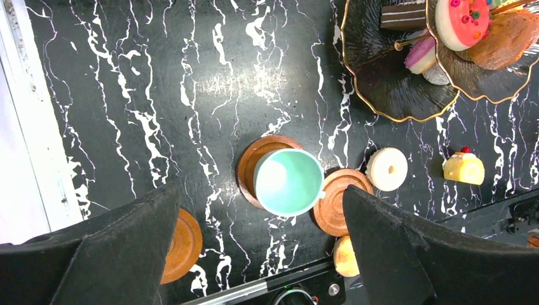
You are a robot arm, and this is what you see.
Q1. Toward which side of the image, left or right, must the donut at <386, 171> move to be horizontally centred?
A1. left

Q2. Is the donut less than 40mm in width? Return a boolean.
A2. false

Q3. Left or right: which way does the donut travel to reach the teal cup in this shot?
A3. left

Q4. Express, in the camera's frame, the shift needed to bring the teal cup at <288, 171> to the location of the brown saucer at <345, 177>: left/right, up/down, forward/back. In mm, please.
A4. 92 to the right; 12 down; 37 forward

